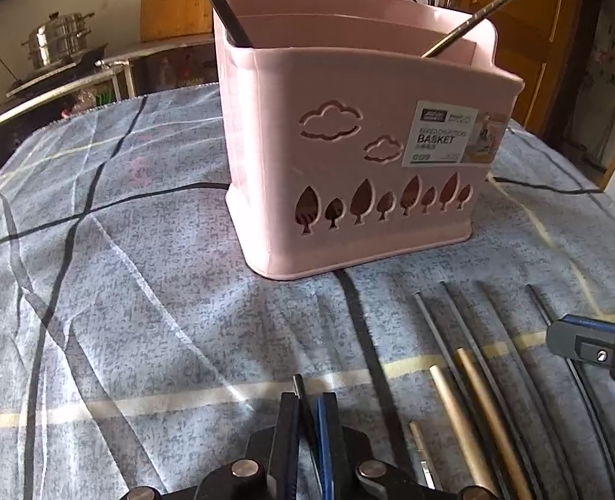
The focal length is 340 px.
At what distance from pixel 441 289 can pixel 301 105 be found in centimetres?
11.4

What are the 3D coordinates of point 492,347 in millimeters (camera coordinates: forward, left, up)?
(141, -90, -43)

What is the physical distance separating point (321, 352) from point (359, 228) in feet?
0.218

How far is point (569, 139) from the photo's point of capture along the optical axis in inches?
95.74

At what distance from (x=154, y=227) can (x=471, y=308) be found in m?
0.188

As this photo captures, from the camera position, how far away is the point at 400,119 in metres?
0.133

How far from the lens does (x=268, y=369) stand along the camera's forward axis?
0.129m

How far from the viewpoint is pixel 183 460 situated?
0.098 m

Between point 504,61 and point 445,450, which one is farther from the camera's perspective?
point 504,61

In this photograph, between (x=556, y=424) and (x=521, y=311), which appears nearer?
(x=556, y=424)

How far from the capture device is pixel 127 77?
904 mm

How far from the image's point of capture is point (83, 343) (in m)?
0.131

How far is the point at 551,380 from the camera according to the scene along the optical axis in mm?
127

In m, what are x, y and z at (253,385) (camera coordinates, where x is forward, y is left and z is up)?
(0.123, 0.021, -0.052)

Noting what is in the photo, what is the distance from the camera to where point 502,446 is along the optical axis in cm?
10.3

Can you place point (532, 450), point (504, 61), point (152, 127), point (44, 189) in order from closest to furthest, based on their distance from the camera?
point (532, 450), point (44, 189), point (152, 127), point (504, 61)

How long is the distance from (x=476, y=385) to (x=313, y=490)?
83 millimetres

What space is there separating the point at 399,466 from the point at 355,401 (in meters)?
0.031

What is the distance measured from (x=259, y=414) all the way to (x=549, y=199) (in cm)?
30.8

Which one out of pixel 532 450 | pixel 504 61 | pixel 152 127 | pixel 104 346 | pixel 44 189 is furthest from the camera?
pixel 504 61

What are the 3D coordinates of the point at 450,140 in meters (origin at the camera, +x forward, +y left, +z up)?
(0.149, -0.069, 0.056)

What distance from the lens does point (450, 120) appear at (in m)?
0.140
